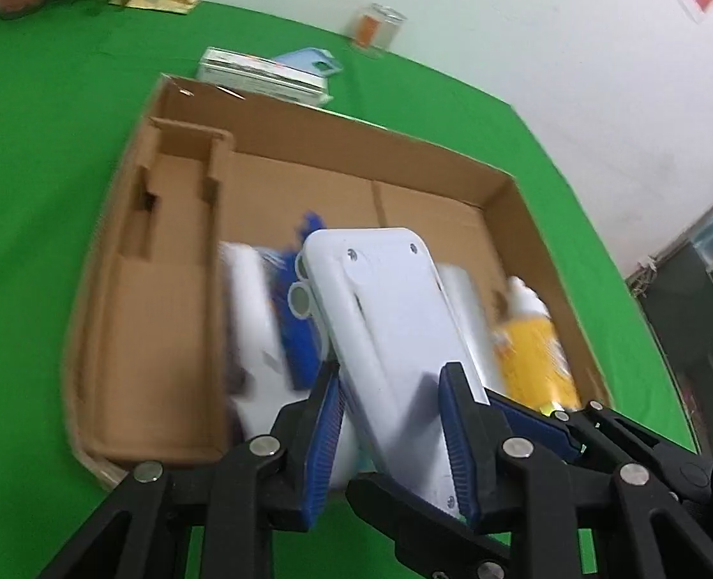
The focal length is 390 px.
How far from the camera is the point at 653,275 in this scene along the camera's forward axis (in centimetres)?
203.7

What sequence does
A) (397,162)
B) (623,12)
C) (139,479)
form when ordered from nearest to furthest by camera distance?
(139,479) → (397,162) → (623,12)

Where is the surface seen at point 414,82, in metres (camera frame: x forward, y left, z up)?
(0.773, -0.121, 0.452)

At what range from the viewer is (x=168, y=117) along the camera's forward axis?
0.35m

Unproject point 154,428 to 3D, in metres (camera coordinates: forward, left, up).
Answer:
(0.197, 0.117, -0.081)

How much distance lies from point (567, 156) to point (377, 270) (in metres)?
1.42

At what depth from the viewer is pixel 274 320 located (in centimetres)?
24.5

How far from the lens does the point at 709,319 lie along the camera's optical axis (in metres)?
1.67

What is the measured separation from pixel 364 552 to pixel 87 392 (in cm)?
21.8

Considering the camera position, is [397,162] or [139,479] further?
[397,162]

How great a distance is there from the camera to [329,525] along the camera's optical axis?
0.25 meters

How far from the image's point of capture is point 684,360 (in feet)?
5.93

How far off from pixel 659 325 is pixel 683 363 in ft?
1.01

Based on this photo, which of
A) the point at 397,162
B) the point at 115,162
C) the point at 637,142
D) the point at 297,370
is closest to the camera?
the point at 297,370

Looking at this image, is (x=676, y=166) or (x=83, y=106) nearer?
(x=83, y=106)

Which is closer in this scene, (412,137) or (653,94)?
(412,137)

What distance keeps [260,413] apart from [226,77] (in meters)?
0.43

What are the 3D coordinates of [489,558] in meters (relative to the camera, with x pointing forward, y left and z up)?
(0.071, -0.029, -0.062)

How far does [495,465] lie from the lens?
2.91 inches

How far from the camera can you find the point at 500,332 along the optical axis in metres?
0.32

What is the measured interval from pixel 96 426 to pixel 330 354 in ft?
0.53

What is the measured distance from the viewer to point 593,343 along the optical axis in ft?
1.69

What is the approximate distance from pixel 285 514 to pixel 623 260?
2.50m
